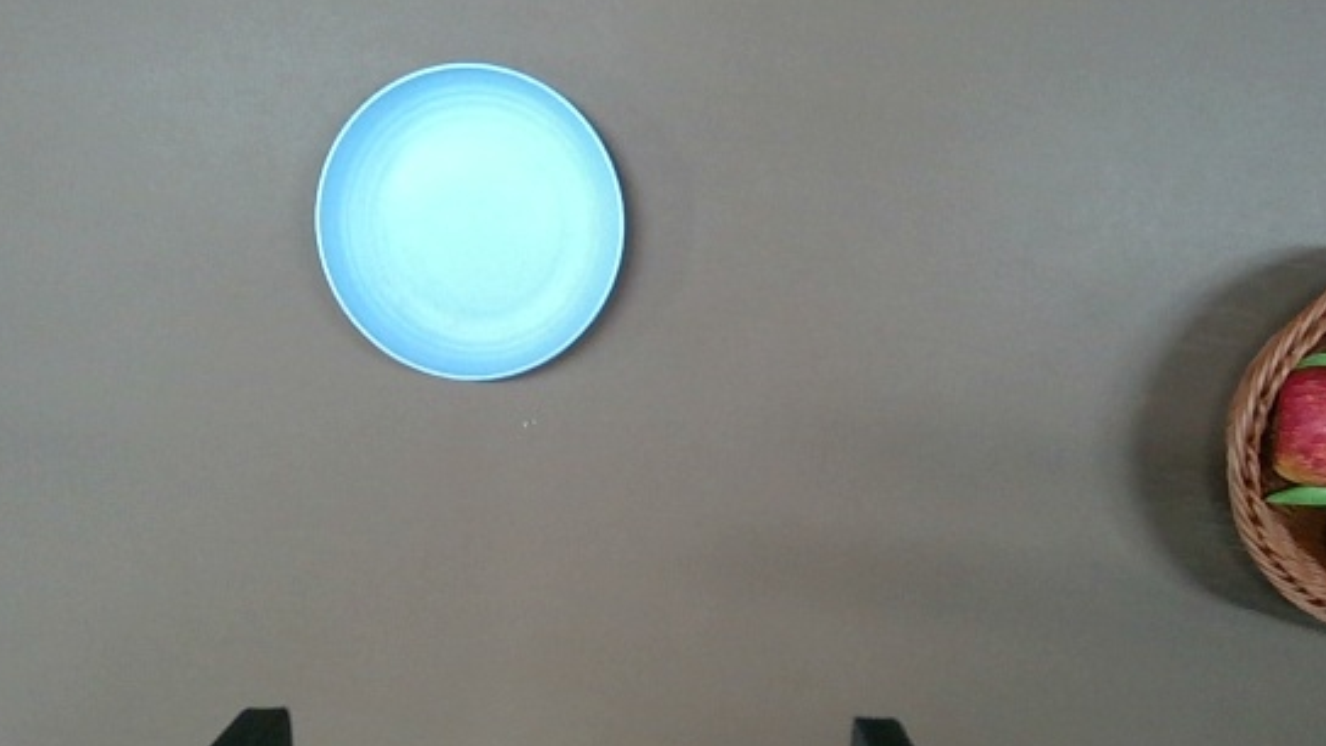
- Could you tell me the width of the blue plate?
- Looks like 7.7 inches.
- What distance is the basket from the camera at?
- The depth is 23.5 inches.
